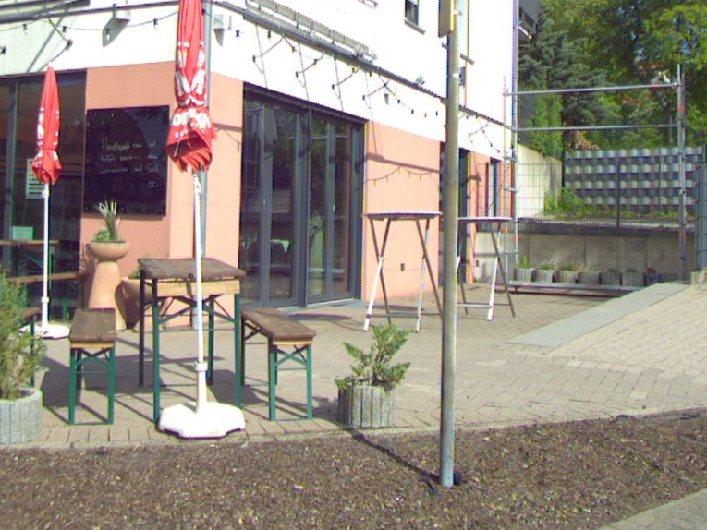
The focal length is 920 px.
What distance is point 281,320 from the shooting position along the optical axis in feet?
31.4

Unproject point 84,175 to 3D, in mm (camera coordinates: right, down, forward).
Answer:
(-2644, -827, 8720)

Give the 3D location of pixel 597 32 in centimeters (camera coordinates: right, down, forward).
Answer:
(728, -683, 2880)

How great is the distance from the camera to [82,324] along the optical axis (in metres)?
8.39

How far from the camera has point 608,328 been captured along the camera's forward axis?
827 centimetres

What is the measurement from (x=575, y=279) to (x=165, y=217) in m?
8.51

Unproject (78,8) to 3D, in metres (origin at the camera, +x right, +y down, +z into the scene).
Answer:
(-2.79, -2.50, 8.86)

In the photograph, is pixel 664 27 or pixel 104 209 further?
pixel 664 27

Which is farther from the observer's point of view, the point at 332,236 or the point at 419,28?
the point at 419,28

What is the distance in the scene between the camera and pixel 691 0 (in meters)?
25.9

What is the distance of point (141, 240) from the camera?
861cm

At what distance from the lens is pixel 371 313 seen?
10916mm

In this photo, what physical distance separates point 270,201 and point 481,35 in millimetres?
8890

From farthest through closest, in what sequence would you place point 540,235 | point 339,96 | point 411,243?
1. point 540,235
2. point 411,243
3. point 339,96

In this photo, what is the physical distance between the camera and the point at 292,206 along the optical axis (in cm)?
1131

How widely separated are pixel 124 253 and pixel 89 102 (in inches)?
65.4

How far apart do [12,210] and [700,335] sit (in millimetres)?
6647

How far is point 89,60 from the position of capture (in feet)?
29.0

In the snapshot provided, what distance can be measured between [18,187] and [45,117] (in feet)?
7.20

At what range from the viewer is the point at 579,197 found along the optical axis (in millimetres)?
25613

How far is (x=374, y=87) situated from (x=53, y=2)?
5234mm

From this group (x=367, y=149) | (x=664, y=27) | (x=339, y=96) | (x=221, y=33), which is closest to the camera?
(x=221, y=33)

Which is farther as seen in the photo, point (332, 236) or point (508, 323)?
point (332, 236)
